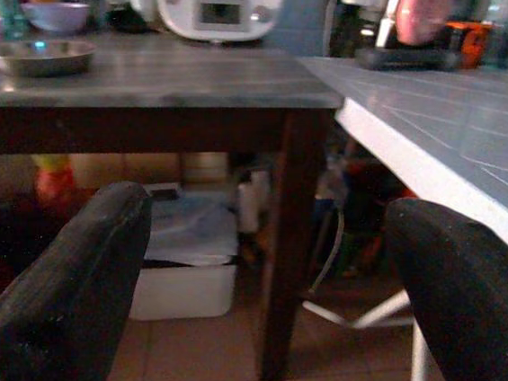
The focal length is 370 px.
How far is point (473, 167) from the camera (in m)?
0.307
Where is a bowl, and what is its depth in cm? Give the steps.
Position in the image: (57, 17)
Endpoints: (55, 3), (55, 33)
Size in pixels = 33 - 3 = 30 px
Physical size ~ 6.8 cm
Distance = focal length * physical size / size in pixels = 370 * 6.8 / 30 = 83.9 cm
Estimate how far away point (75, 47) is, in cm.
58.3
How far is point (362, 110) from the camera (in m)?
0.447
